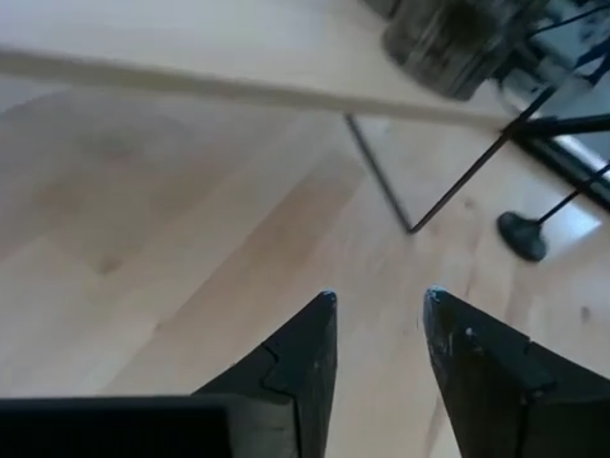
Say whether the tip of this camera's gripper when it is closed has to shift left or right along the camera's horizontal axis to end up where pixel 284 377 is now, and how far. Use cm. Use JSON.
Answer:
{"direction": "left", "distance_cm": 2.3}

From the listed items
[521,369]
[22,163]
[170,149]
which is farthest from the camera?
[170,149]

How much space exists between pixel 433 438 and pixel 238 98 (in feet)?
0.823

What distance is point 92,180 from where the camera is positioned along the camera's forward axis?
29.9 cm

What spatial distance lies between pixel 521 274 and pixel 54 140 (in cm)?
44.2

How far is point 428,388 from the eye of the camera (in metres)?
0.297

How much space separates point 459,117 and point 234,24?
14.9cm

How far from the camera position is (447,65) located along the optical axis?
242 millimetres

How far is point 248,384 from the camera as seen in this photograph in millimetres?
61

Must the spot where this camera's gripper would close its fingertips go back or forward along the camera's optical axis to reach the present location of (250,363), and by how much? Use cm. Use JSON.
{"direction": "back", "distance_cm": 4.0}

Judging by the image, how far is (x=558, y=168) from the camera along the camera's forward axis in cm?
60.6

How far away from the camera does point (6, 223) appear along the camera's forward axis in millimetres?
259

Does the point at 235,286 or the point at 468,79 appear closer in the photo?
the point at 468,79

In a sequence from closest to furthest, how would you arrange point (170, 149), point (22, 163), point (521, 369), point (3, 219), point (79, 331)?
1. point (521, 369)
2. point (79, 331)
3. point (3, 219)
4. point (22, 163)
5. point (170, 149)

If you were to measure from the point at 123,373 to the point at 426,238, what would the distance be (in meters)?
0.283

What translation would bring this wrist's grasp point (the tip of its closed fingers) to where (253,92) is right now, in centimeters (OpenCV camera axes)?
(-4.3, -8.3, 8.5)

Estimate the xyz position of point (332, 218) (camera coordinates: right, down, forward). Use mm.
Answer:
(25, -9, 365)

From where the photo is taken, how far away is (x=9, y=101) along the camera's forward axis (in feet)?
1.024

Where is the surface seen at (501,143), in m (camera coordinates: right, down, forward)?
(0.152, -0.066, 0.307)

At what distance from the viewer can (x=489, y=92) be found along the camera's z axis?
0.295 meters

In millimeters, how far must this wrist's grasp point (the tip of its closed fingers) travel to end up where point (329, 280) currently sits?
217

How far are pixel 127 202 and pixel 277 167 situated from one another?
0.436 ft

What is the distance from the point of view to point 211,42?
0.195 meters

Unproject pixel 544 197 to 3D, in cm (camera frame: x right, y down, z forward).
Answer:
(33.5, -4.4, 54.7)

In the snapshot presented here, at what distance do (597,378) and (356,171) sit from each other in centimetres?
37.0

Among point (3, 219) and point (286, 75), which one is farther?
point (3, 219)

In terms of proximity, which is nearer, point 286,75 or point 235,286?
point 286,75
